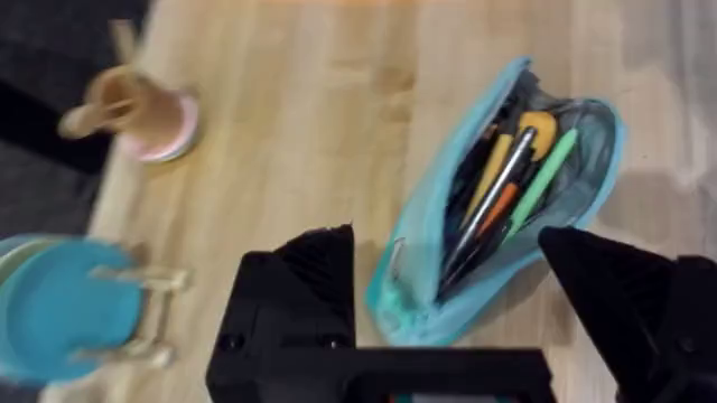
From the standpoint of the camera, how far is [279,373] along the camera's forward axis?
9.7cm

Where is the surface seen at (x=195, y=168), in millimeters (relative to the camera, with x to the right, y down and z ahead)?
(-162, -37, 412)

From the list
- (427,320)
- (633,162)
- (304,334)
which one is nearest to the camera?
(304,334)

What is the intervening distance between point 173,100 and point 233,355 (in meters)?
0.349

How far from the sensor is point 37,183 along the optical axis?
1496mm

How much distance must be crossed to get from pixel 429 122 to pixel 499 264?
0.521 feet

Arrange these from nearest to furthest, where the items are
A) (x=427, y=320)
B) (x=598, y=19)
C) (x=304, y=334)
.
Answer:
(x=304, y=334) → (x=427, y=320) → (x=598, y=19)

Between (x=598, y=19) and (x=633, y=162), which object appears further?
(x=598, y=19)

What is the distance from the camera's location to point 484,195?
310 millimetres

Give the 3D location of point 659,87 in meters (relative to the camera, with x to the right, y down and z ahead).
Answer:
(0.256, -0.099, 0.344)

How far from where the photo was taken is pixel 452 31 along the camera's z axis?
39.4 cm

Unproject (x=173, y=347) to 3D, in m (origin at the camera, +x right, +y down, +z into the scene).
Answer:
(-0.166, 0.129, 0.371)

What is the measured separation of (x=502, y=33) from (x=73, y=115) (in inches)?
14.69

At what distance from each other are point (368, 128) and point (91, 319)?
28.8cm

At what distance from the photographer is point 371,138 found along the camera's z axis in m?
0.383

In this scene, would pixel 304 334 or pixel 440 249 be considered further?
pixel 440 249

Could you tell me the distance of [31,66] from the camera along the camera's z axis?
1.698m

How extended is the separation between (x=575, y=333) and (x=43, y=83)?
2.066 m

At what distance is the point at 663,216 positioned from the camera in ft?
1.046

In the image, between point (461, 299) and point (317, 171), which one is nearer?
point (461, 299)

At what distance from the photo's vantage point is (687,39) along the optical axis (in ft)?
1.146

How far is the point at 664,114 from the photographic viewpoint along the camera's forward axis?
338 mm

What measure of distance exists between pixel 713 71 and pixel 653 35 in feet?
0.180
